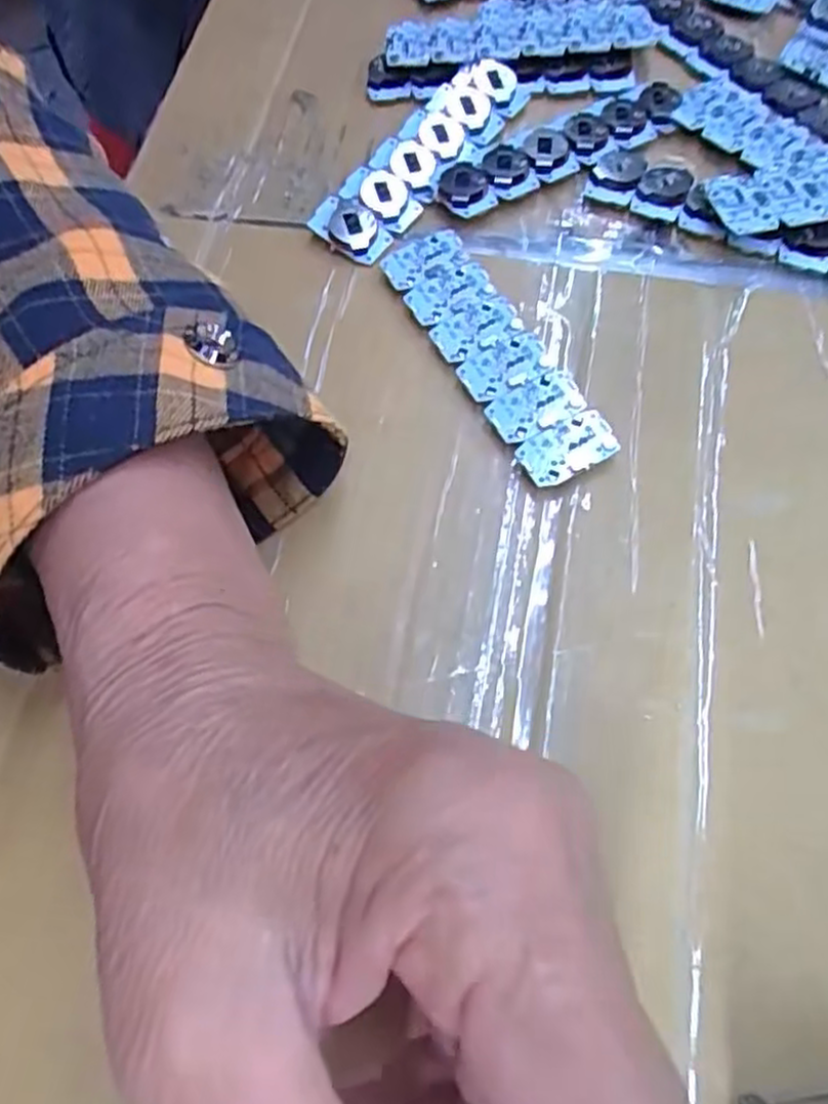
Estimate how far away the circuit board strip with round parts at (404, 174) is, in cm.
28.9
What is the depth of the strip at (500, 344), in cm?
25.3
